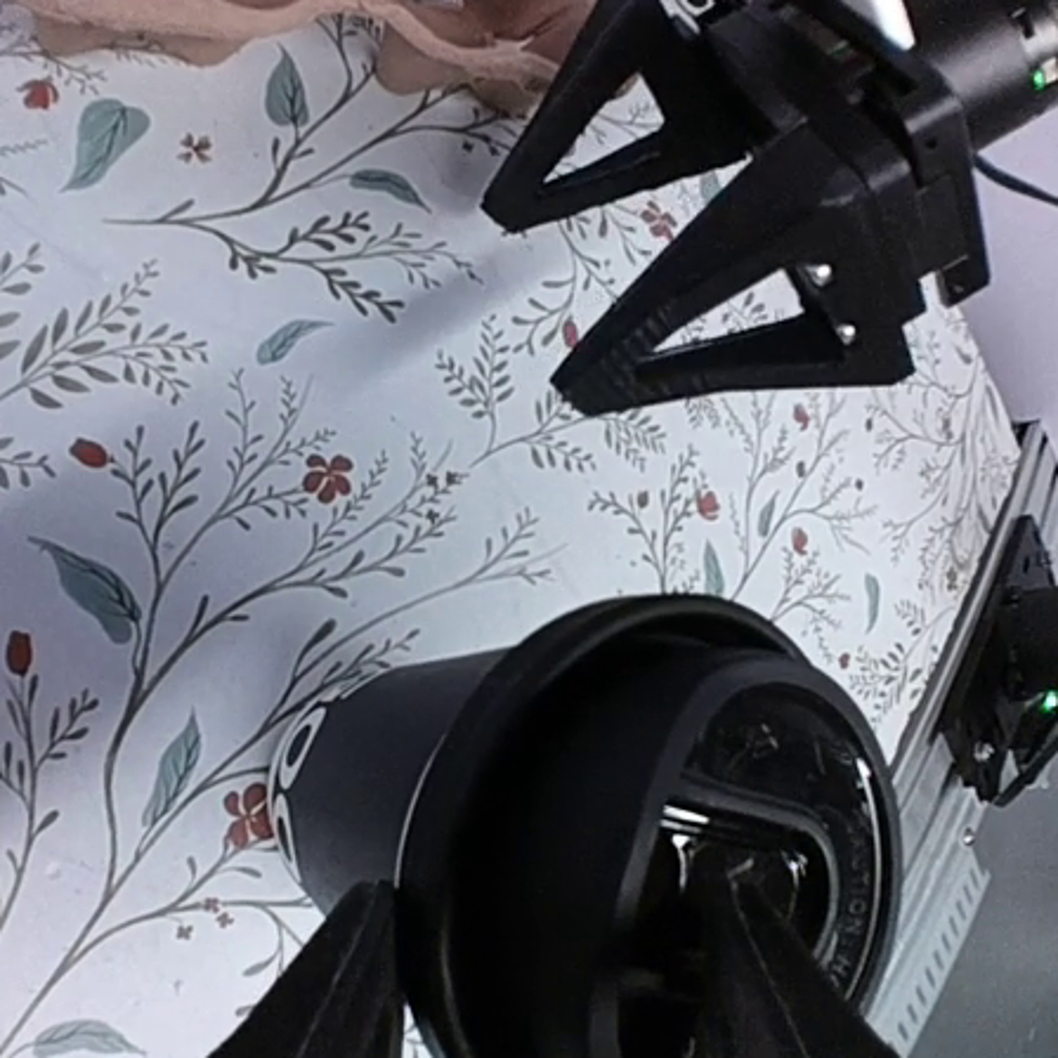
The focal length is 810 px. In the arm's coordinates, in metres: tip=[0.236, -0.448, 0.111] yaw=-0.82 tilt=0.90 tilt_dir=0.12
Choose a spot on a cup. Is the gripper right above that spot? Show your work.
Cup: pixel (582, 808)
Going straight down, the gripper lands at: (553, 920)
Error right in the picture ≈ -0.004 m
Error up in the picture ≈ 0.016 m
Picture right, in the arm's axes = (cos(yaw), sin(yaw)) = (cos(-0.82), sin(-0.82)) = (0.682, -0.731)
Picture up, in the arm's axes = (-sin(yaw), cos(yaw)) = (0.731, 0.682)
Move = error right * picture right + error up * picture up = -0.004 * (0.682, -0.731) + 0.016 * (0.731, 0.682) = (0.009, 0.014) m
Target = tip + move = (0.236, -0.448) + (0.009, 0.014) = (0.245, -0.434) m
Distance to move = sqrt(0.009^2 + 0.014^2) = 0.017 m
Lined up (within 0.02 m)? 0.017 < 0.02, so yes
